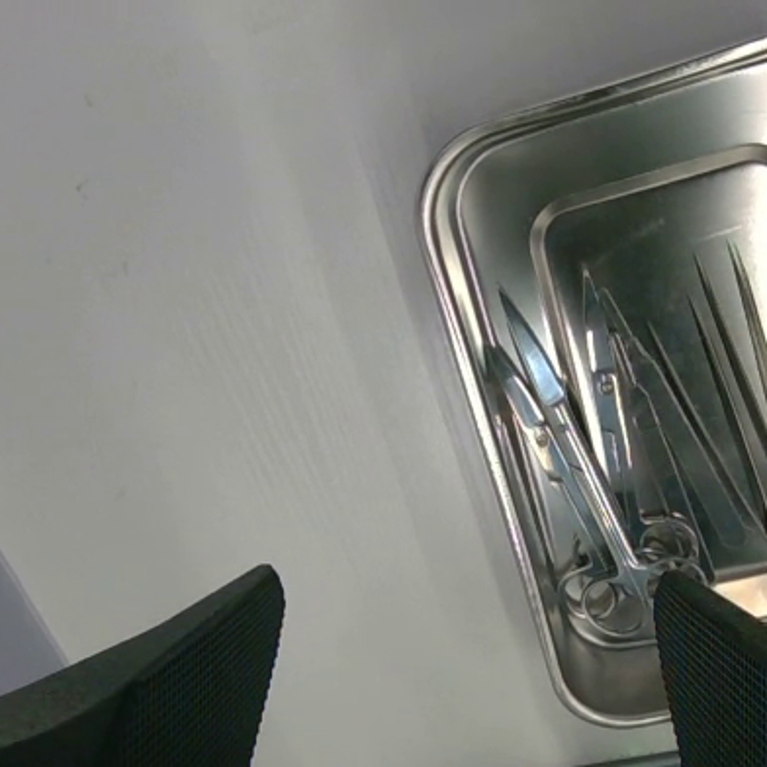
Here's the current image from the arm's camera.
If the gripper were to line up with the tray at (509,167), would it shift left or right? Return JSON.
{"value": "right"}
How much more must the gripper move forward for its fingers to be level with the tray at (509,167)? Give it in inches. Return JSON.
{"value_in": 6.9}
